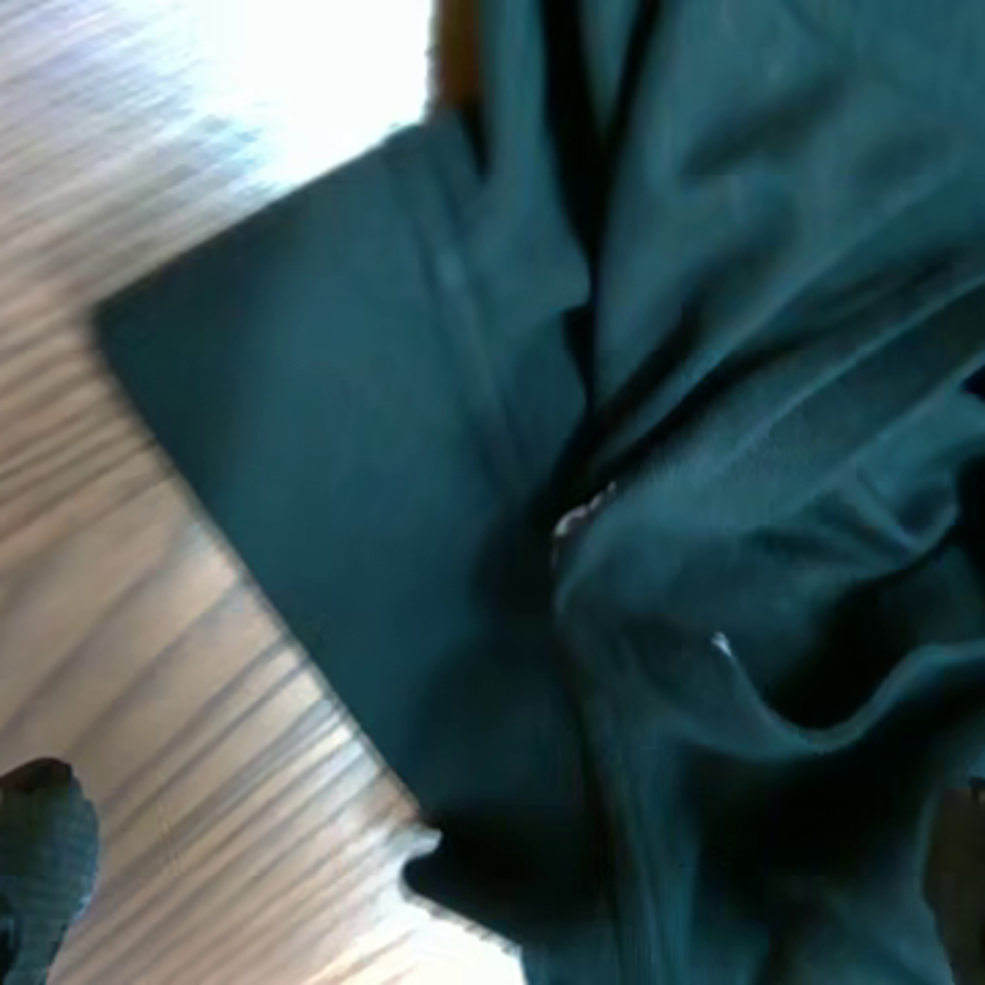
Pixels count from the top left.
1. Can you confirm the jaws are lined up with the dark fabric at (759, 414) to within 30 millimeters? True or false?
false
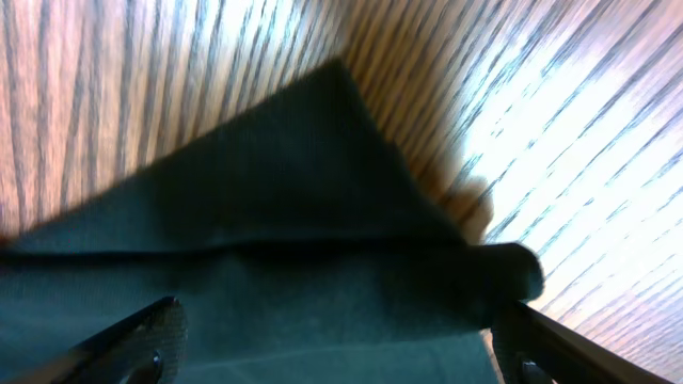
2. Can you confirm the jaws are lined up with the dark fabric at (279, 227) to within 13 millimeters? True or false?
false
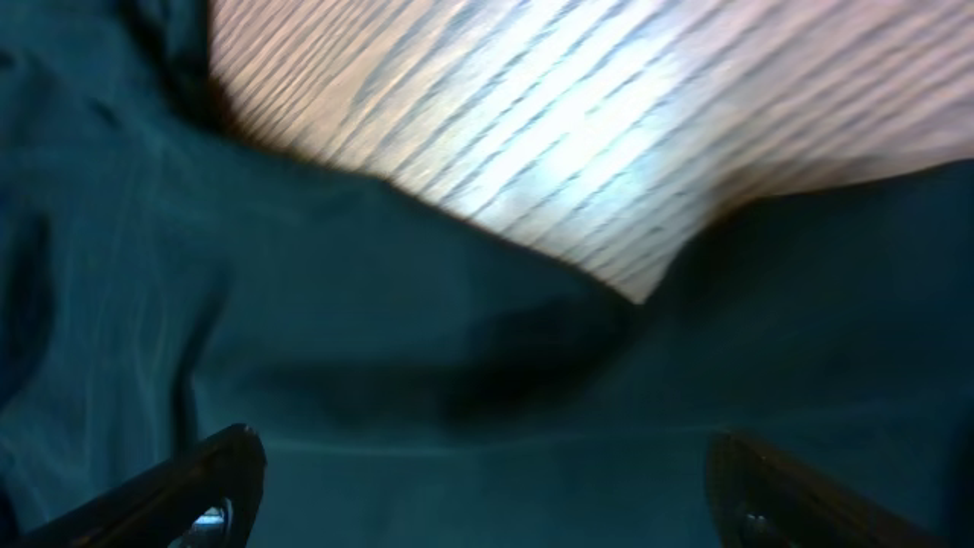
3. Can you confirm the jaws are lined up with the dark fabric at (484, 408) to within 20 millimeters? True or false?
false
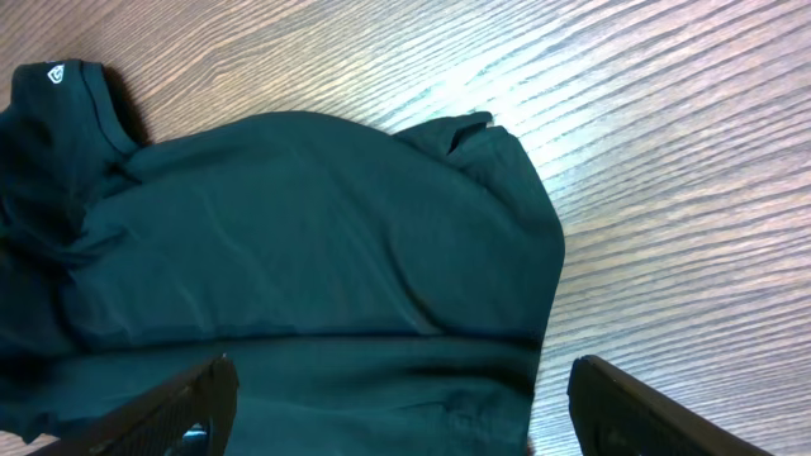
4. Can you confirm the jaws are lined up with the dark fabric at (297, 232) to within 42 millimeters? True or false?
false
